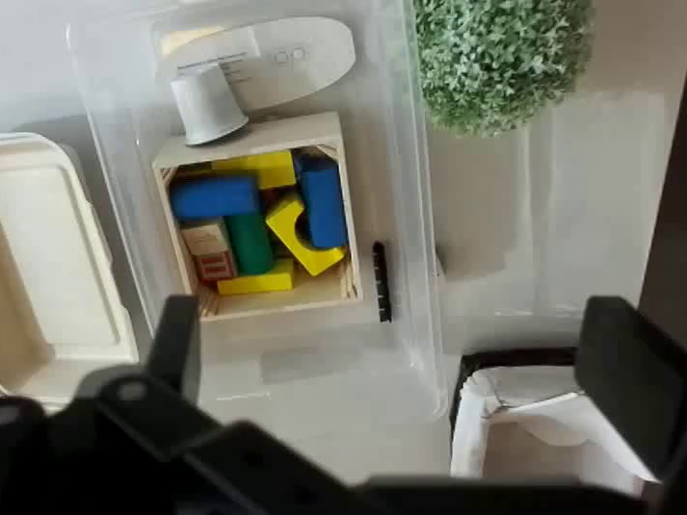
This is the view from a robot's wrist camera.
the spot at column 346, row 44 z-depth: 51.3 centimeters
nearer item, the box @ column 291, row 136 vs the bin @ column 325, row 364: the box
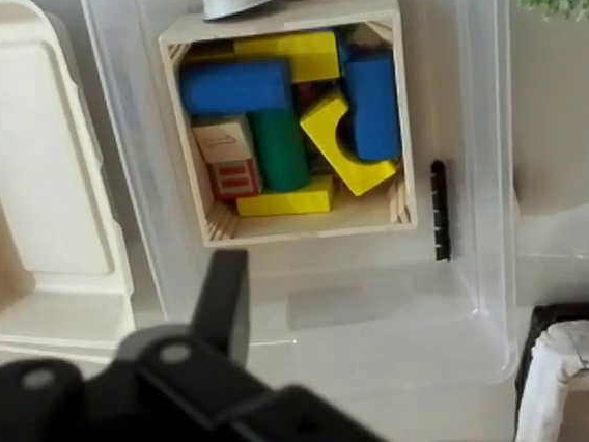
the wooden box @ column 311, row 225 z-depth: 47.7 centimeters
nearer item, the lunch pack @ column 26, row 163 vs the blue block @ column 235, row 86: the blue block
